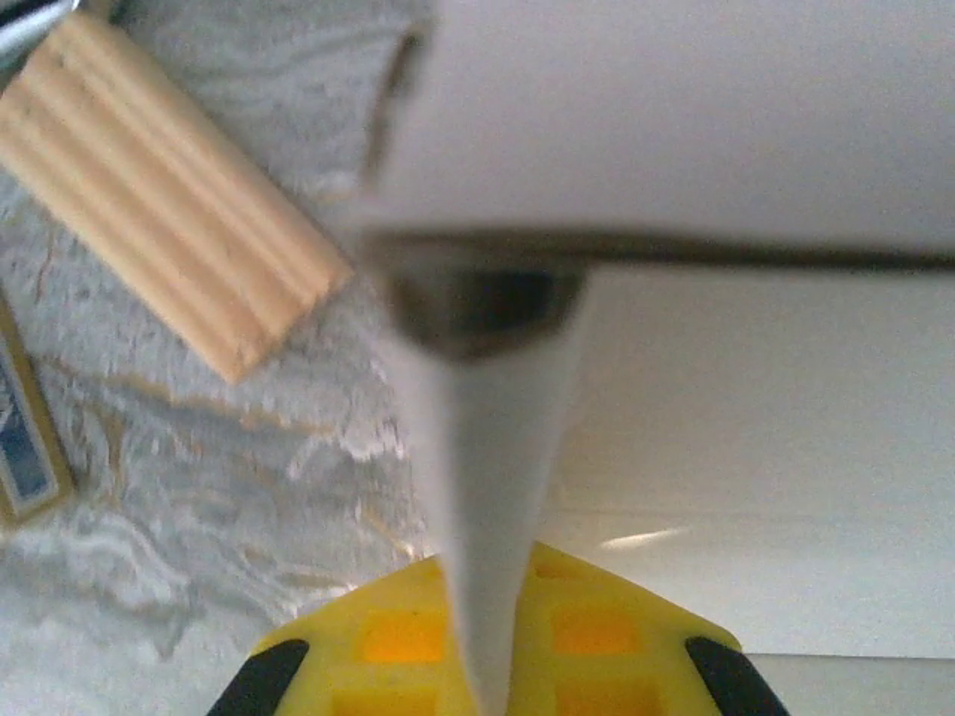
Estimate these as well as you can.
Need the left-right offset of the ridged wooden block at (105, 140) wrt the fingertips. Measure in mm.
=> Around 65mm left.
How far into the scene is the ridged wooden block, counting from the camera, in mm?
=> 97mm.
